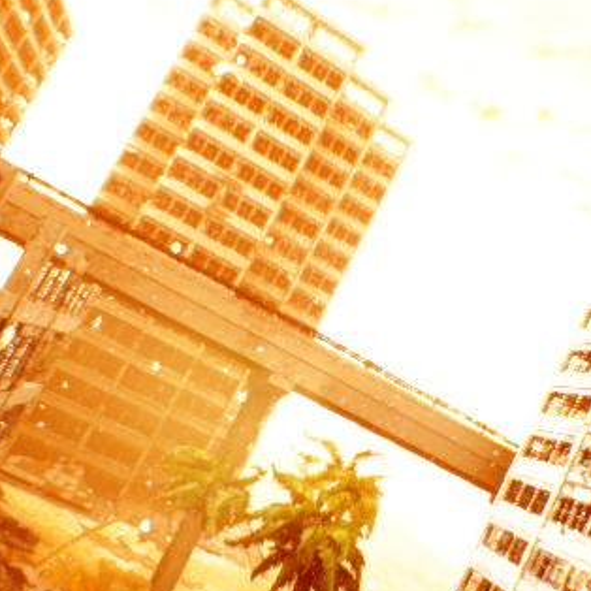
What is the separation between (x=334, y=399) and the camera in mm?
37679

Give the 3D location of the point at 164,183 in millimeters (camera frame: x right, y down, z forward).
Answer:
(-11231, -9417, 54514)

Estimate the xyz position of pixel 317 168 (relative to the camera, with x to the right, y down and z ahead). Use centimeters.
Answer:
(249, -1329, 6664)

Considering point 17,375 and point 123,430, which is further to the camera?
point 123,430

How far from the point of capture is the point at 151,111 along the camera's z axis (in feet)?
198

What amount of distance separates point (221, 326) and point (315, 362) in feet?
20.3

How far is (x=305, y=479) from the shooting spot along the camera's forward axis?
45.4 meters

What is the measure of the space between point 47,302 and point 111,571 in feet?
84.7

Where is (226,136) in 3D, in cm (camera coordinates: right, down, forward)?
(-599, -1389, 5625)

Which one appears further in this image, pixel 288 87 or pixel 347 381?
pixel 288 87

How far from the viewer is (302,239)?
61538 millimetres

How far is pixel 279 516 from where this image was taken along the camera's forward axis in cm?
3077

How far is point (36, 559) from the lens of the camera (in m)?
31.2

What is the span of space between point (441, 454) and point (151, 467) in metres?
30.0

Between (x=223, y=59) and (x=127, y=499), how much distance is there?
4317cm

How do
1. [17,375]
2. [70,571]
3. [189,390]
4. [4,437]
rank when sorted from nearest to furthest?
[17,375] → [4,437] → [70,571] → [189,390]

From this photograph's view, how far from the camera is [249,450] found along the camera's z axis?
2485 inches

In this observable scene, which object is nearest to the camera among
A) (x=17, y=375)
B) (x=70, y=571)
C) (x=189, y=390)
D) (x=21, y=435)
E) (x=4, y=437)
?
(x=17, y=375)

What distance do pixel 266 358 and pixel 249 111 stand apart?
28376 millimetres

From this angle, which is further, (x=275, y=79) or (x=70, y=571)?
(x=275, y=79)

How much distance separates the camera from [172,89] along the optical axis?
60.9 m

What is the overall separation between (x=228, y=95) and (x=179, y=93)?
182 inches

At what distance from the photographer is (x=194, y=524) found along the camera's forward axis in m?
38.8
